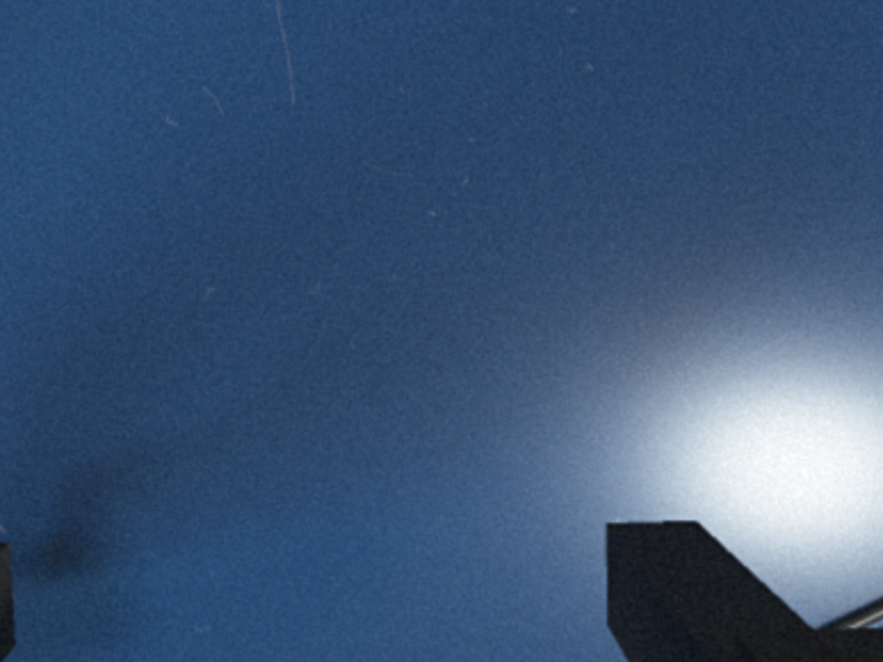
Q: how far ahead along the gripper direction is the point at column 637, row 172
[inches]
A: That'd be 3.4in.
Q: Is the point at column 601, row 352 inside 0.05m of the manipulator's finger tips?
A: no
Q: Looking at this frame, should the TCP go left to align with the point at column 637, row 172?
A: no
